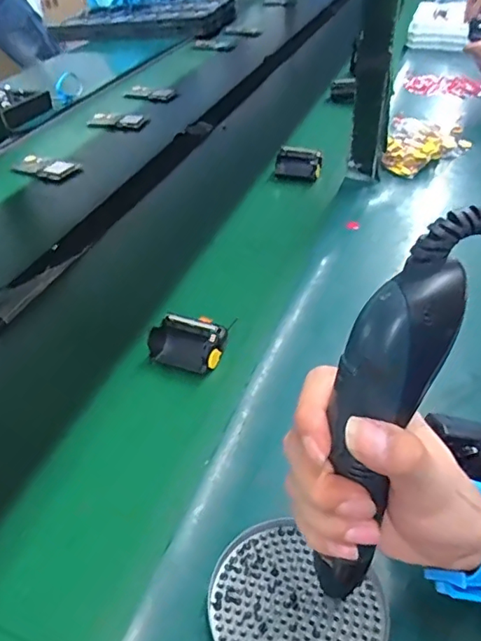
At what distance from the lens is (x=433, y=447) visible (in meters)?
0.273

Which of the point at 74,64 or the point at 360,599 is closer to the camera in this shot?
the point at 360,599

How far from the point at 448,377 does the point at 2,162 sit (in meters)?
0.844

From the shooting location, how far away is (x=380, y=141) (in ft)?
2.568

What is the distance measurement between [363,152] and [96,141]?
516 millimetres

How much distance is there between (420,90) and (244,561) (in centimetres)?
112.3

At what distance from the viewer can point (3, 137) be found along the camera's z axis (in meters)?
0.995

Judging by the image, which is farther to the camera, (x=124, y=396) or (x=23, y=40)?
(x=23, y=40)

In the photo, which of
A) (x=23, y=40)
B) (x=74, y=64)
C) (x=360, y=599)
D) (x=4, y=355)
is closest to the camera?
(x=360, y=599)

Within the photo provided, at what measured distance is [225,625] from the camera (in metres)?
0.323

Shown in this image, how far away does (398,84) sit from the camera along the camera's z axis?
3.925ft

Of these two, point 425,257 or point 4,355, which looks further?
point 4,355

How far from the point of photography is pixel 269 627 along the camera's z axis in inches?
12.74

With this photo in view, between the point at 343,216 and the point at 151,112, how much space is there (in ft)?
1.929

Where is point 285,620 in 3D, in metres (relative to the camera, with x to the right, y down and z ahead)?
(0.029, 0.195, 0.327)

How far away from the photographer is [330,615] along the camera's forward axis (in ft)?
1.078

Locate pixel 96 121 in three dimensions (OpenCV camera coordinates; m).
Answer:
(-0.294, -0.404, 1.080)

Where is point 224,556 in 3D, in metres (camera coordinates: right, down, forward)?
(-0.011, 0.167, 0.357)

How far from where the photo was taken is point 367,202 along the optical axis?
0.772 m

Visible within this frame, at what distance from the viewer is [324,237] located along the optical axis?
70.9 cm

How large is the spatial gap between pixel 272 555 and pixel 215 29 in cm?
173.3

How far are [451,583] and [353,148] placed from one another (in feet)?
2.109

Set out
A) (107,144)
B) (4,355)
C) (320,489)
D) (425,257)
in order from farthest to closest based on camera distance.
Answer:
1. (107,144)
2. (4,355)
3. (320,489)
4. (425,257)
